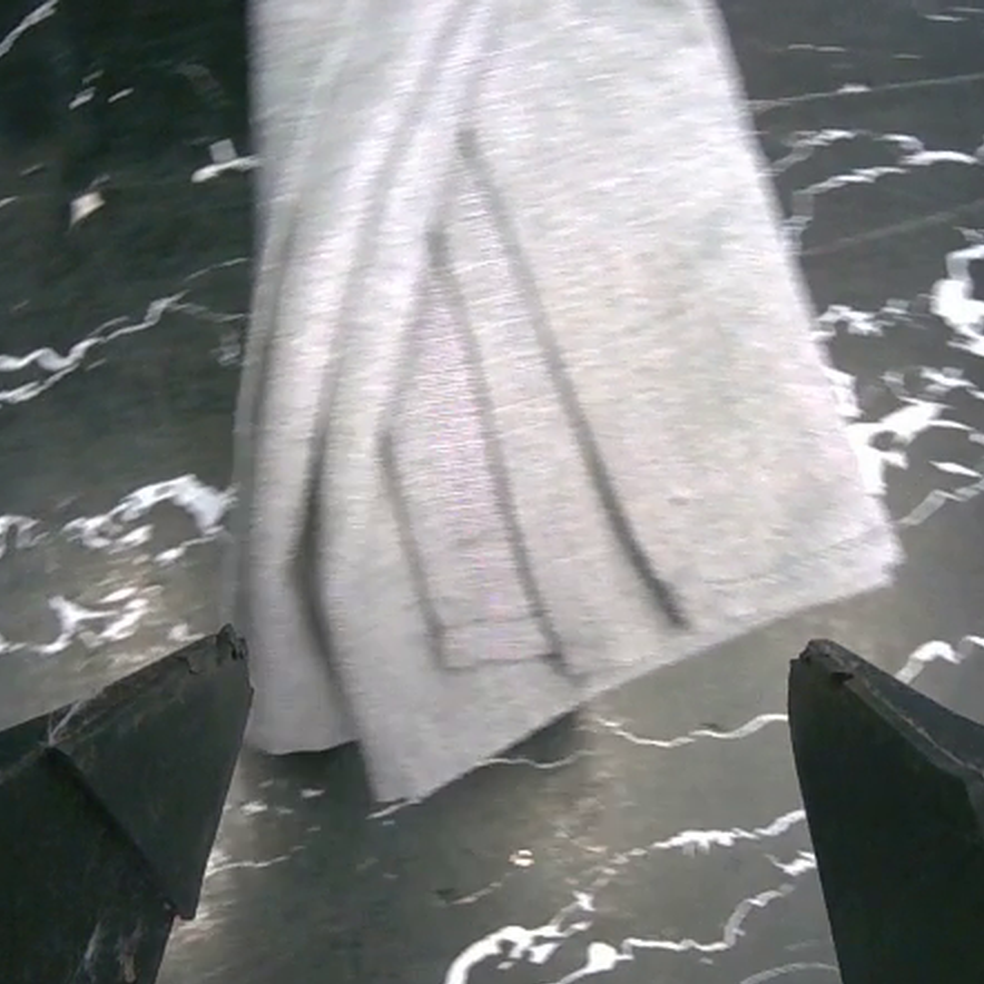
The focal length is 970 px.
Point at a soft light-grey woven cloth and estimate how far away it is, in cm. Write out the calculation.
Pixel: (550, 490)
Edges: (241, 399), (831, 399)
Apparent span = 831 - 241 = 590 px
Actual span ≈ 14.4 cm
Depth = focal length * actual span / apparent span = 970 * 14.4 / 590 = 23.7 cm
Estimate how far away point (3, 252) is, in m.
0.219
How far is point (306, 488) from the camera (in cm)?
20.4
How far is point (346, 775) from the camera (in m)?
0.231
